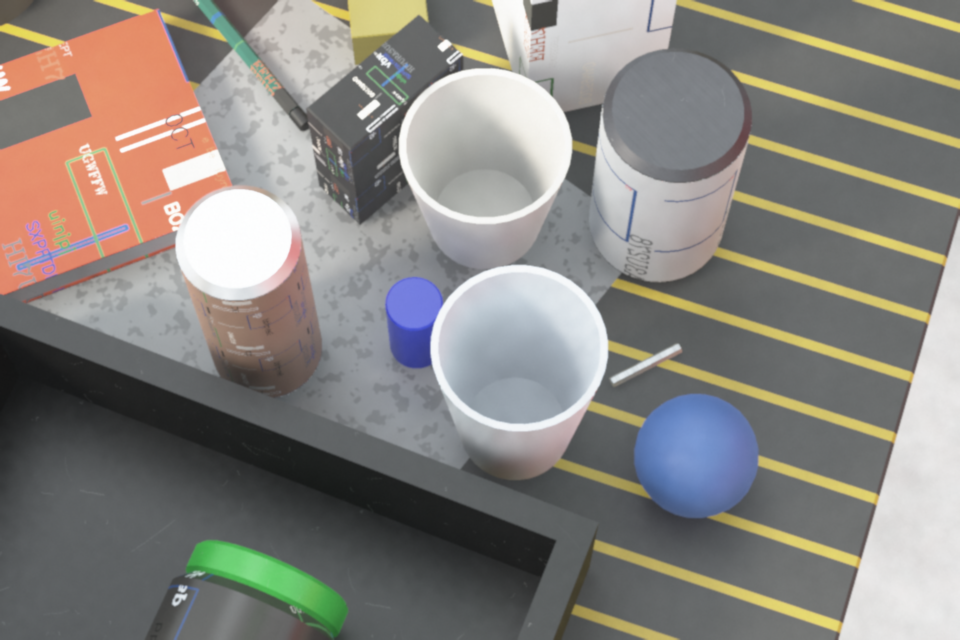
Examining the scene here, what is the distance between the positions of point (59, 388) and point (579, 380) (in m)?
0.249

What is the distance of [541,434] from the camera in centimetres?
86.7

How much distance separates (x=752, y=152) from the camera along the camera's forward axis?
3.352 ft

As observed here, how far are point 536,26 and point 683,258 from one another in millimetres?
130

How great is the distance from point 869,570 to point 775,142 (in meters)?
0.858

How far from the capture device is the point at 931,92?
40.71 inches

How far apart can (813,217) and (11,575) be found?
422 millimetres

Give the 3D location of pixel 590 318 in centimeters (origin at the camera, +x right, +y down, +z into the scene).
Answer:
(4.8, -0.1, 87.8)

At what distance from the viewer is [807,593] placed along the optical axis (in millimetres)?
939

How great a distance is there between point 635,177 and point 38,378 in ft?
0.987

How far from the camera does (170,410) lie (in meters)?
0.925

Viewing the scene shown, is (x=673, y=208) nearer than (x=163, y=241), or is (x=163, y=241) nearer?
(x=673, y=208)

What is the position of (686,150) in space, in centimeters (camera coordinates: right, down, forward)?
(9.0, -7.4, 88.6)

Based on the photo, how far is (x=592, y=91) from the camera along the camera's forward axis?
3.332 feet

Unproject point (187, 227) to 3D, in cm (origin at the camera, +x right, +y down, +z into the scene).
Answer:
(-12.3, -3.9, 86.0)

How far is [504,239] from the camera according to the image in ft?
3.112

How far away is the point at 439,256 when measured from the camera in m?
1.001

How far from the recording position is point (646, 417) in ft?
3.184

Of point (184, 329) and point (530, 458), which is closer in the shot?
point (530, 458)

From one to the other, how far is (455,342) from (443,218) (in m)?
0.062
